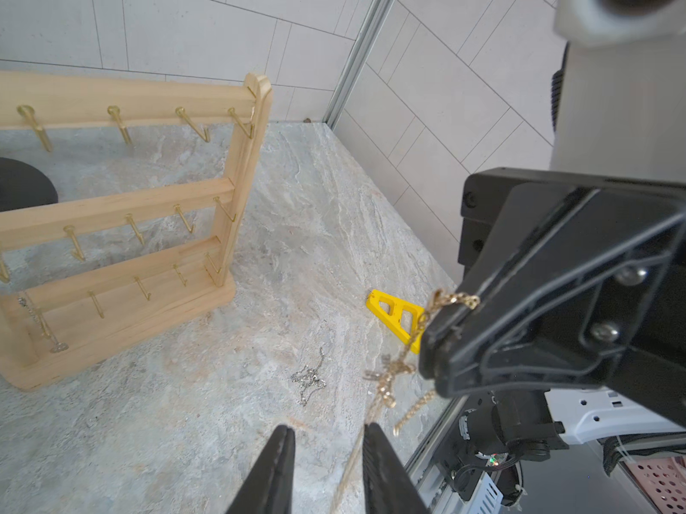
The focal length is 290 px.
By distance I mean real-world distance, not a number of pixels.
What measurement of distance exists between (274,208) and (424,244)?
42.3 cm

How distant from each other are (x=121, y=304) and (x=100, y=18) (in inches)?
15.46

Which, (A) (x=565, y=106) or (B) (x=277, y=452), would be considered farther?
(A) (x=565, y=106)

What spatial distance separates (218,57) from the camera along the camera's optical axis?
0.55 meters

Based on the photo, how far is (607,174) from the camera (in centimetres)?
11.4

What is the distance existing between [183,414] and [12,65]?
19.83 inches

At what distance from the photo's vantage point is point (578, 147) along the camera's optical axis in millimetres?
120

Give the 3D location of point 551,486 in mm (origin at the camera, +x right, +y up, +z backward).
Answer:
(352, -365, -487)

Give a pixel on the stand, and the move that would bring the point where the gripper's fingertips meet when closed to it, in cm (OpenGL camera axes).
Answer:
[108, 218], offset (-18.0, 8.3, -12.6)

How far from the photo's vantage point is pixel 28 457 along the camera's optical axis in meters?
0.24

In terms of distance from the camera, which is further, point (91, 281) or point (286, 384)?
point (286, 384)

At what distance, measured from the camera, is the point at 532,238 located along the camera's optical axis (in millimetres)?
96

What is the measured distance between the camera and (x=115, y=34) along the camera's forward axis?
0.43 meters

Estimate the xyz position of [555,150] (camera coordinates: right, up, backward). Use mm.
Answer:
(90, 42, -130)

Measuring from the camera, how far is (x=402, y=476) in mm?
68

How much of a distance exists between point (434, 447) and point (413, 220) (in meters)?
0.51

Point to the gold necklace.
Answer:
(392,372)

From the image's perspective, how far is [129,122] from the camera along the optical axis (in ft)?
0.59

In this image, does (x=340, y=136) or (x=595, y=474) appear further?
(x=340, y=136)
